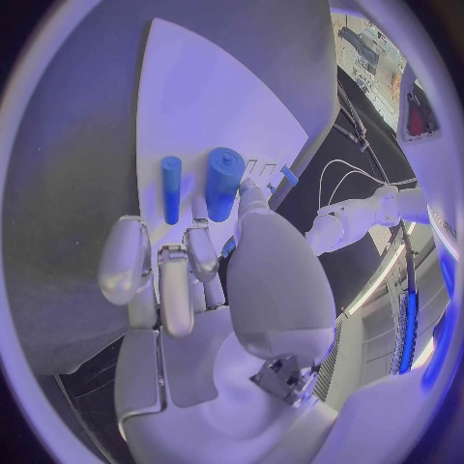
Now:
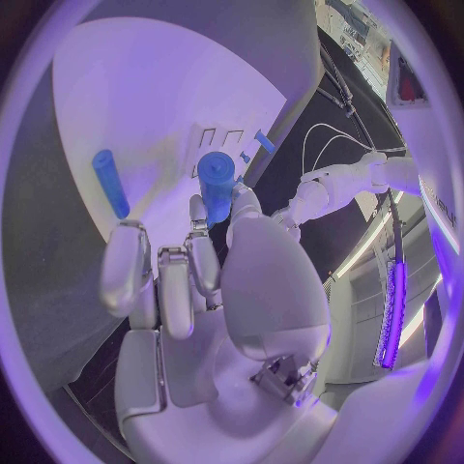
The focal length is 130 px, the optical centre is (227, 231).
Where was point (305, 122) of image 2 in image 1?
[323, 158]
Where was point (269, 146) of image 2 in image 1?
[291, 177]
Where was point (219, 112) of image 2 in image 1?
[259, 146]
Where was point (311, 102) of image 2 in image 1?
[328, 138]
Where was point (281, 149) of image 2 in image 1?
[299, 183]
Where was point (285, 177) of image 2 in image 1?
[302, 210]
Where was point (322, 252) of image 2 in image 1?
[335, 287]
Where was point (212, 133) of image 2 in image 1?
[253, 164]
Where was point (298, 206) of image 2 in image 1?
[314, 238]
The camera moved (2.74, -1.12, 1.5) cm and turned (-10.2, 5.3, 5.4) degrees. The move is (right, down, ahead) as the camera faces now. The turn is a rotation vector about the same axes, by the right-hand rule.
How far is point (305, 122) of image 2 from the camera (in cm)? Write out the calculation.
Same point in image 1: (323, 158)
Lens distortion: too large to triangulate
Estimated depth ~ 49.1 cm
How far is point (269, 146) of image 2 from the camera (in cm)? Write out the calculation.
Same point in image 1: (291, 177)
Lens distortion: too large to triangulate
Estimated depth ~ 22.2 cm
